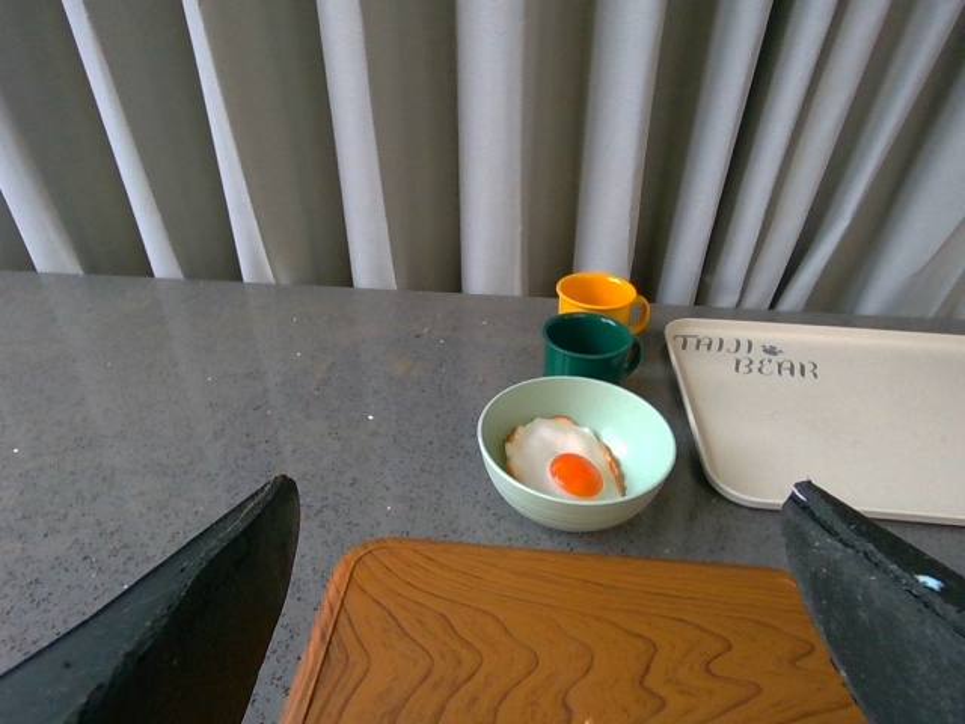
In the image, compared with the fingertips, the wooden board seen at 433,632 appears lower.
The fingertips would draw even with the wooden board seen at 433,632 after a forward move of 12.8 centimetres.
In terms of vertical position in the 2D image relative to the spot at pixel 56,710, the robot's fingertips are further up.
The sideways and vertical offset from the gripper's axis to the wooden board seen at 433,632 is 3.4 centimetres to the left and 20.9 centimetres down.
